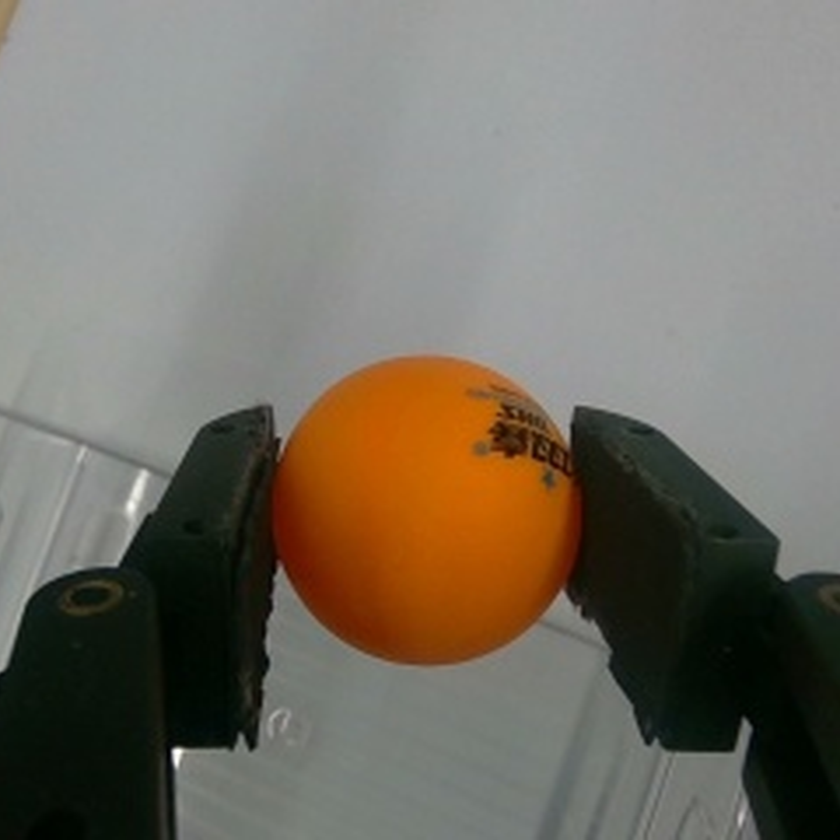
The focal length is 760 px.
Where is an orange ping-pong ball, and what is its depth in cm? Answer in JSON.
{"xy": [425, 512], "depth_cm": 7.6}
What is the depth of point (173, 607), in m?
0.071
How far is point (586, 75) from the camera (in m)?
0.301
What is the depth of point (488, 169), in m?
0.305
